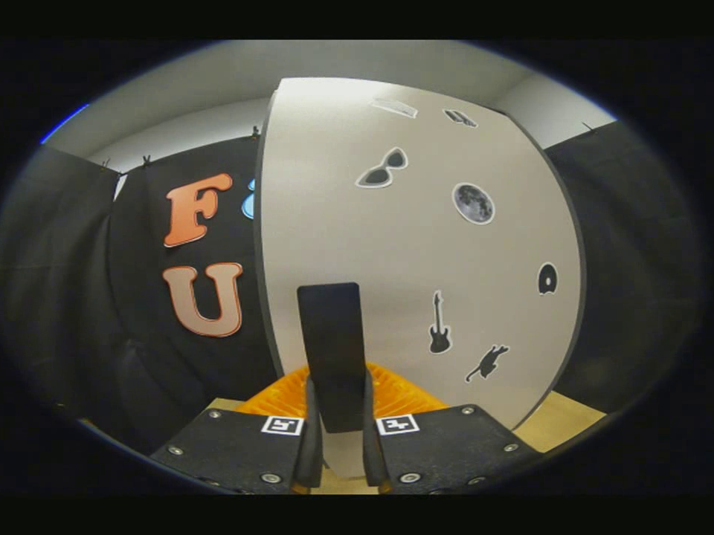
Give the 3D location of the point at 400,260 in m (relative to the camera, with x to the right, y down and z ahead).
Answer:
(0.037, -0.007, 0.188)

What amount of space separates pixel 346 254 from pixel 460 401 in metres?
0.228

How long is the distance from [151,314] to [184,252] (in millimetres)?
286

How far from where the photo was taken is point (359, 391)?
0.391ft

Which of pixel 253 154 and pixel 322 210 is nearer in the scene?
pixel 322 210

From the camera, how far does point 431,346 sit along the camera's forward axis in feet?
0.619

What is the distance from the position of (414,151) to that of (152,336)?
90.6cm

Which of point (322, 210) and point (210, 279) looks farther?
point (210, 279)

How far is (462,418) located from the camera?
5.9 cm

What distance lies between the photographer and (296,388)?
0.335 ft

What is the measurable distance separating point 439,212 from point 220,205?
71.8 cm

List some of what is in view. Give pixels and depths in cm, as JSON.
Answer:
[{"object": "door handle", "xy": [335, 349], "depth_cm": 11.8}]

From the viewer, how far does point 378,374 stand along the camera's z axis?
123 mm

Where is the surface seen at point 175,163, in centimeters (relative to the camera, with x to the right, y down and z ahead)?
(-67.7, -49.1, 53.2)

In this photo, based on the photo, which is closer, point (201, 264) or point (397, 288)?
point (397, 288)

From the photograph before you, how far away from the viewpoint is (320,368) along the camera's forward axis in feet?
0.382

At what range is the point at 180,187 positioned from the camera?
0.556 metres

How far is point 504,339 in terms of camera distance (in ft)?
0.639
